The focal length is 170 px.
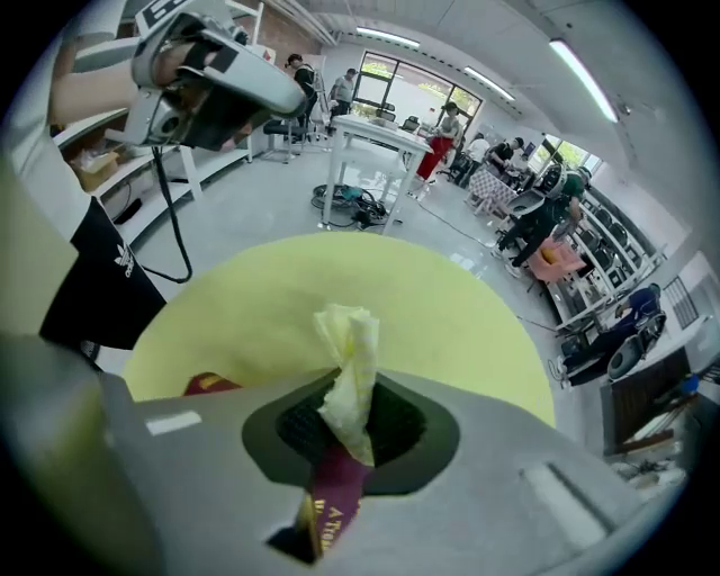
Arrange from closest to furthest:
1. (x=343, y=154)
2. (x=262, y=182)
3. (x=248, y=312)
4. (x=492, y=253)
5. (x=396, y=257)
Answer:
(x=248, y=312) → (x=396, y=257) → (x=343, y=154) → (x=262, y=182) → (x=492, y=253)

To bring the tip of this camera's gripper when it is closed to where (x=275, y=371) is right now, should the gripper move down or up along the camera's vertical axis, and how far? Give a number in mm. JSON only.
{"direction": "down", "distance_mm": 25}

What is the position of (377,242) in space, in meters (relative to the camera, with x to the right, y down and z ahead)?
(0.031, -0.063, 0.251)

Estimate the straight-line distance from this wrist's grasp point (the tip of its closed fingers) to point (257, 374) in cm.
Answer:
8.7

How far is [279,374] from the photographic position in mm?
132

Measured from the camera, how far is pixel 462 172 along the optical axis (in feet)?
10.837

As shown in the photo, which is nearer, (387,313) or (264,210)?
(387,313)

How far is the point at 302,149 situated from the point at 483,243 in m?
3.178

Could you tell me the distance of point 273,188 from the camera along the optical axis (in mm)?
1543

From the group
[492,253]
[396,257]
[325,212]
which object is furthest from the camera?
[492,253]

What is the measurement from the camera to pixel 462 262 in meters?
1.600

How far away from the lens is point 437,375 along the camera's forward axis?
162 millimetres

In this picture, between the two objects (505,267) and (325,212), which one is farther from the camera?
(505,267)

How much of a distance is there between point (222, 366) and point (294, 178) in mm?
2166

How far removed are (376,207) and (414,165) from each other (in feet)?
2.207

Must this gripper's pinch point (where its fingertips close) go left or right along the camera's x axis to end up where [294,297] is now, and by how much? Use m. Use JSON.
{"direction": "left", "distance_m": 0.059}

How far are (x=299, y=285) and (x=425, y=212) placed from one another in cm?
229.3

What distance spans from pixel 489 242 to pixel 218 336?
9.842 feet

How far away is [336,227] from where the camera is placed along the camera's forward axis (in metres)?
1.413

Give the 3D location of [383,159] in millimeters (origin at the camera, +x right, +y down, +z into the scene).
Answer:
(195, -925, 1081)

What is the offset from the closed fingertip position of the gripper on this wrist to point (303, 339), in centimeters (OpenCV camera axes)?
(-4.4, 0.0, 4.7)

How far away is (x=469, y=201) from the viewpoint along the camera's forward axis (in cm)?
290.4

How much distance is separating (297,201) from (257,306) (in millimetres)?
1633

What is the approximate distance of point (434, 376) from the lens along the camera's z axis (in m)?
0.160

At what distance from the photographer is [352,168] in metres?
2.290

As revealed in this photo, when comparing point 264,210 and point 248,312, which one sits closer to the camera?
point 248,312

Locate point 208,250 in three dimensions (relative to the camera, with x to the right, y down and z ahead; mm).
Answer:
(-1104, -253, 1017)
